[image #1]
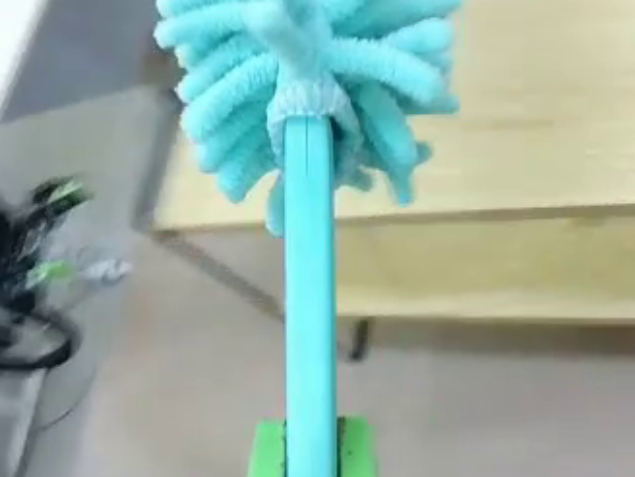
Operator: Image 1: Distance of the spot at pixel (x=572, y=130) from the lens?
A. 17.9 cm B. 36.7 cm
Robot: B. 36.7 cm
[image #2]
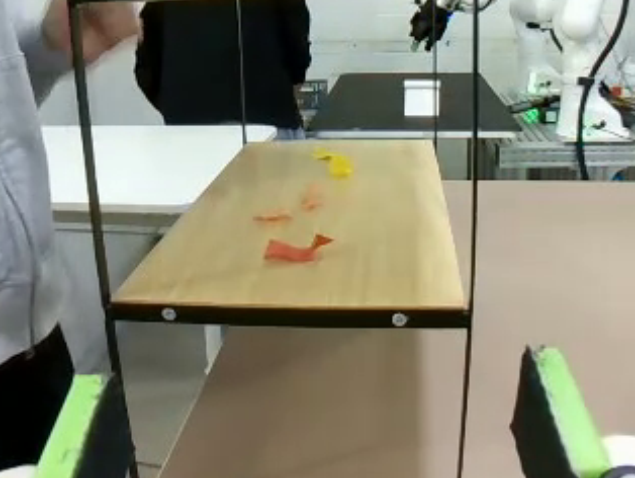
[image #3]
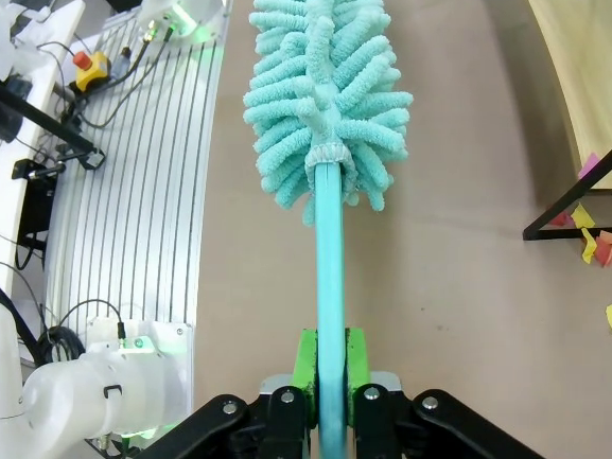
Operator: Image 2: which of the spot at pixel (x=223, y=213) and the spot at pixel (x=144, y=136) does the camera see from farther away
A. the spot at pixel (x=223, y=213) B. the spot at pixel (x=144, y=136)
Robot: B. the spot at pixel (x=144, y=136)
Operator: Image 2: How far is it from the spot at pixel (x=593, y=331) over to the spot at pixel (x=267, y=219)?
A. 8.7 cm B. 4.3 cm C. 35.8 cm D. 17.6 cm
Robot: C. 35.8 cm
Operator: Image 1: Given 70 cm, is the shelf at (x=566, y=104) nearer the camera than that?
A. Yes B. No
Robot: A. Yes
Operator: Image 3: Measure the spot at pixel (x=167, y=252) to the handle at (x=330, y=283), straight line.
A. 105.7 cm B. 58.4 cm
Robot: B. 58.4 cm
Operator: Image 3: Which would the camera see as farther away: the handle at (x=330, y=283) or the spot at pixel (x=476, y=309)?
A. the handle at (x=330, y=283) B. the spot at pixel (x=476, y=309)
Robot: B. the spot at pixel (x=476, y=309)
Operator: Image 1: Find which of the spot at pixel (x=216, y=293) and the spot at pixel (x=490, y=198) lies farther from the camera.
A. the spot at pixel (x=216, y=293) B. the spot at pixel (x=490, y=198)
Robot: A. the spot at pixel (x=216, y=293)
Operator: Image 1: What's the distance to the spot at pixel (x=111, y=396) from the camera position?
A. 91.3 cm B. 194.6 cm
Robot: A. 91.3 cm
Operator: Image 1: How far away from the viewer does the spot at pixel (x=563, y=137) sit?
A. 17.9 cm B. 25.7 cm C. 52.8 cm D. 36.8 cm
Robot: D. 36.8 cm
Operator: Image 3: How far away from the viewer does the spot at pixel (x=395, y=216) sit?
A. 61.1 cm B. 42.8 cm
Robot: B. 42.8 cm
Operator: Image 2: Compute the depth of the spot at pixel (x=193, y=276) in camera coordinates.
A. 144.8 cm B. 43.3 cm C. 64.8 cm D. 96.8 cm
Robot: B. 43.3 cm
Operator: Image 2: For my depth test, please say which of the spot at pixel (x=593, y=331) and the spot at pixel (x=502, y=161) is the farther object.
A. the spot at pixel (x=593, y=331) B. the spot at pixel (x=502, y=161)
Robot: B. the spot at pixel (x=502, y=161)
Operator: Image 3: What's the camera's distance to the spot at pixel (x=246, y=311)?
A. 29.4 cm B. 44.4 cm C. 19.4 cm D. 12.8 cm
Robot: B. 44.4 cm
